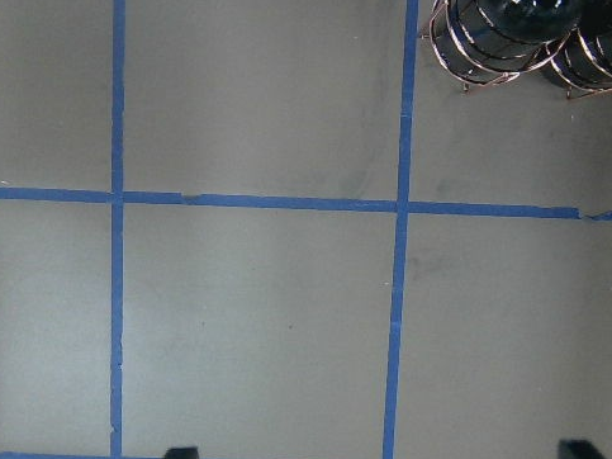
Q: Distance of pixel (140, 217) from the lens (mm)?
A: ~511mm.
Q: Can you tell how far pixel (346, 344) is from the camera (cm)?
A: ~51.6cm.
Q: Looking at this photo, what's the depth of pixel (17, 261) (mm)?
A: ~519mm.
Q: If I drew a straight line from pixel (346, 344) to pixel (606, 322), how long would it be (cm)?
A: ~23.1cm.
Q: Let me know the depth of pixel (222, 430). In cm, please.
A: ~52.9cm.
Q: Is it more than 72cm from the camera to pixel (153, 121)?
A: No.
